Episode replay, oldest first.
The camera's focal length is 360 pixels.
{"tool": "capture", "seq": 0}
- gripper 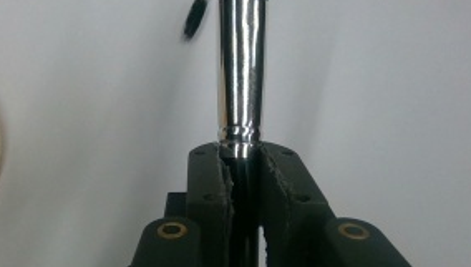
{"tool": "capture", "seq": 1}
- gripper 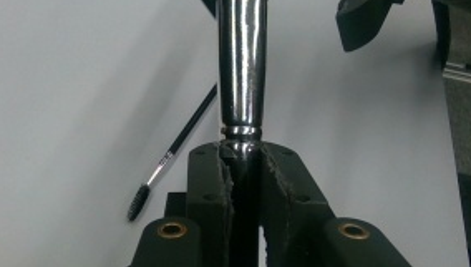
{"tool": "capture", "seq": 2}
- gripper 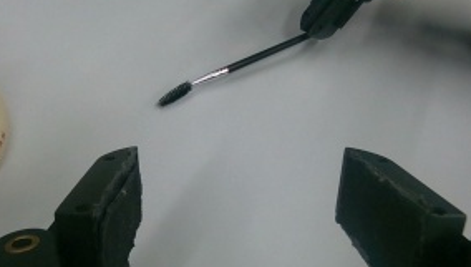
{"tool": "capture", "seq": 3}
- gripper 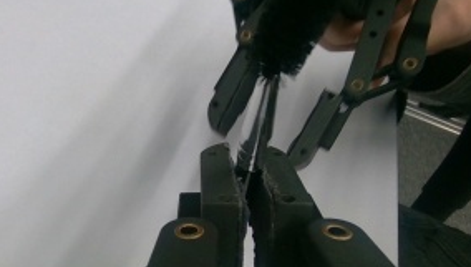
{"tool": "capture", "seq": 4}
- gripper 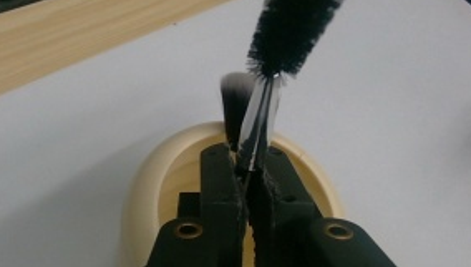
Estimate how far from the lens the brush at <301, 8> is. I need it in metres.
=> 0.079 m
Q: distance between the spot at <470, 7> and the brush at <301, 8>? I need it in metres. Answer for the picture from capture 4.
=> 0.552 m
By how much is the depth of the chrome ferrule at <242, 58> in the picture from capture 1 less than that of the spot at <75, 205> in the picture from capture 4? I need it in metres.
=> 0.128 m
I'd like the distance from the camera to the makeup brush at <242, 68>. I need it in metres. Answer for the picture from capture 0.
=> 0.097 m
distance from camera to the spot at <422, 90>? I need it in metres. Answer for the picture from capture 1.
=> 0.324 m
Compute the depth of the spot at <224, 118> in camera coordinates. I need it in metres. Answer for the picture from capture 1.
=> 0.098 m
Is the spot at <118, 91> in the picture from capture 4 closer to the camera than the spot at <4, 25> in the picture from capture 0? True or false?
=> False
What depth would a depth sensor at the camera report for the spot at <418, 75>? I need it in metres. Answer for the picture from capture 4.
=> 0.407 m
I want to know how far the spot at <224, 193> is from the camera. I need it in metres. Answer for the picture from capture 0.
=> 0.080 m
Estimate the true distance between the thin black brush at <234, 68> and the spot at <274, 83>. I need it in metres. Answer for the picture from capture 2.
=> 0.035 m
